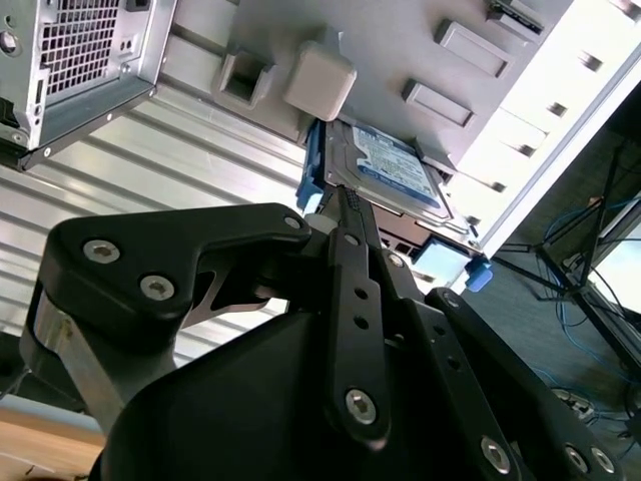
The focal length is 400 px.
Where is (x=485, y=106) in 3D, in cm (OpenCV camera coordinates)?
(13.6, -10.8, 32.3)

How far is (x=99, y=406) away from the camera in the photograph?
0.228 ft

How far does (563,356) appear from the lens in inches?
64.43

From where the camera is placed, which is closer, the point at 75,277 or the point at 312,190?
the point at 75,277

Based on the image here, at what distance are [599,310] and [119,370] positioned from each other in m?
1.25

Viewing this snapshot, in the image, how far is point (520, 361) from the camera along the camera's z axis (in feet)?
0.33

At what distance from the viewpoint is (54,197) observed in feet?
1.26

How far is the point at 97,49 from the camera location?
23.6cm

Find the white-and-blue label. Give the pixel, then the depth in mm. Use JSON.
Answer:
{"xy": [401, 160], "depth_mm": 286}

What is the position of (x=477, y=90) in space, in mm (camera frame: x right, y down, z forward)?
(126, -118, 315)

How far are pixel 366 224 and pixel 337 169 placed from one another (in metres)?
0.08

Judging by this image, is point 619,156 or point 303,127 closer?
point 303,127

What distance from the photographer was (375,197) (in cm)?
21.0

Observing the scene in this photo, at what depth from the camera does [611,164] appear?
3.843 feet

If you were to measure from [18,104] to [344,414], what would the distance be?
0.19 m

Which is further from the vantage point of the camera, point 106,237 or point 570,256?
point 570,256

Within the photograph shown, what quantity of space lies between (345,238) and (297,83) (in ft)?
0.33

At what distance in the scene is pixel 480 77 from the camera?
310 millimetres
